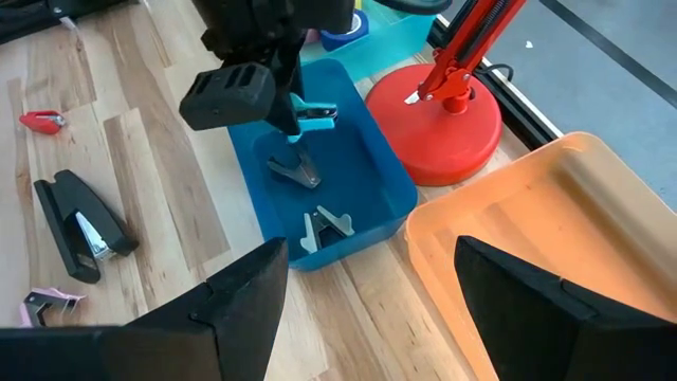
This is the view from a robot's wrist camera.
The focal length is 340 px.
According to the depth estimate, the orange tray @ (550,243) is 12.3 inches from the camera.
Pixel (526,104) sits 14.5 inches from the camera.
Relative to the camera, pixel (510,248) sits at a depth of 12.3 inches.
